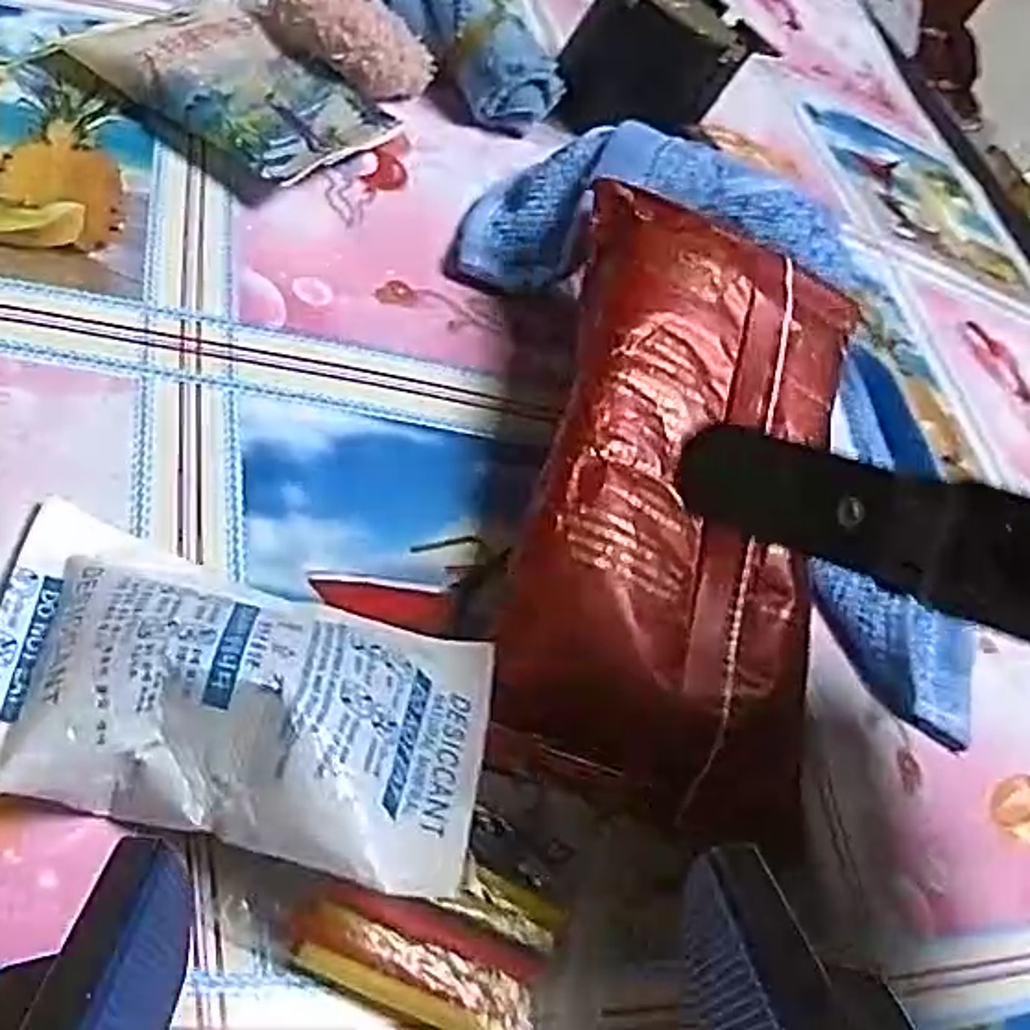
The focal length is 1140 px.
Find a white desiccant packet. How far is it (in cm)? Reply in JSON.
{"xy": [244, 713], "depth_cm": 17.2}
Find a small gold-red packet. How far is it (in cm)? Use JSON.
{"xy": [429, 944], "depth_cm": 18.0}
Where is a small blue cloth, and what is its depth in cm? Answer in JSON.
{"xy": [475, 30], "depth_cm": 33.3}
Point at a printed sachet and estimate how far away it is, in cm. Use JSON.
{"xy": [244, 95], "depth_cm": 28.6}
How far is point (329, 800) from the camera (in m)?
0.170
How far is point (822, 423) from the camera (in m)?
0.257
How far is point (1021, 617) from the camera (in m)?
0.136
